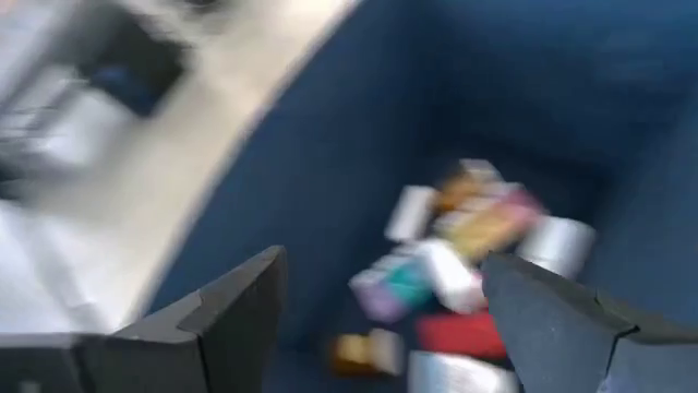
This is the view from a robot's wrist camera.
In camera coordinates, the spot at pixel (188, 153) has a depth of 2034 millimetres.
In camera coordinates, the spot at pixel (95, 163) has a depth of 2334 millimetres.
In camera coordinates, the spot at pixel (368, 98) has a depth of 360 millimetres.
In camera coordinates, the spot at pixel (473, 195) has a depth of 430 millimetres.
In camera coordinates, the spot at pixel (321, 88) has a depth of 319 millimetres.
